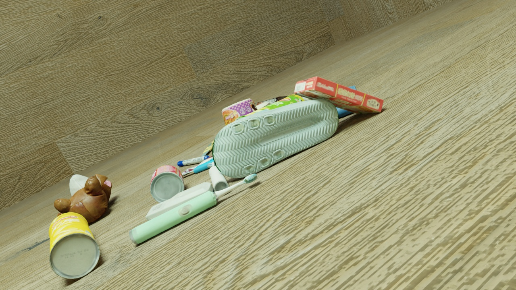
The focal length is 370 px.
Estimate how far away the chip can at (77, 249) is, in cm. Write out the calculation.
Edge pixels: (74, 212), (74, 279)
Real size parallel to the image plane ≈ 11.6 cm
Size in the image = 279 - 212 = 67 px
Depth = focal length × real size / size in the image = 370 × 11.6 / 67 = 64.1 cm
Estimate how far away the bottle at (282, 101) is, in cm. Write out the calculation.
Edge pixels: (255, 109), (306, 97)
Real size parallel to the image plane ≈ 16.3 cm
Size in the image = √((306 - 255)² + (109 - 97)²) = 52 px
Depth = focal length × real size / size in the image = 370 × 16.3 / 52 = 116.0 cm
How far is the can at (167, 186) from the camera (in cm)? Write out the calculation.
Edge pixels: (164, 165), (164, 201)
Real size parallel to the image plane ≈ 7.4 cm
Size in the image = 201 - 165 = 36 px
Depth = focal length × real size / size in the image = 370 × 7.4 / 36 = 76.1 cm
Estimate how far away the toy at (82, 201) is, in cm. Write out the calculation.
Edge pixels: (54, 201), (109, 201)
Real size parallel to the image plane ≈ 13.9 cm
Size in the image = 109 - 54 = 55 px
Depth = focal length × real size / size in the image = 370 × 13.9 / 55 = 93.5 cm
